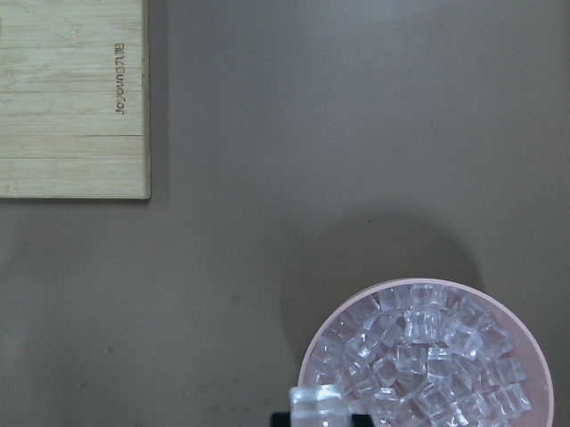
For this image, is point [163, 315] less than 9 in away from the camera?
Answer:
no
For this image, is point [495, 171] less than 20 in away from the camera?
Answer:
yes
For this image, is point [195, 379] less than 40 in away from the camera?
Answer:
yes
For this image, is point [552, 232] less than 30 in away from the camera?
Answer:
yes
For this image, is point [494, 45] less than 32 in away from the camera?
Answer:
yes
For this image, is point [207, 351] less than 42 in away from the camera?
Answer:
yes
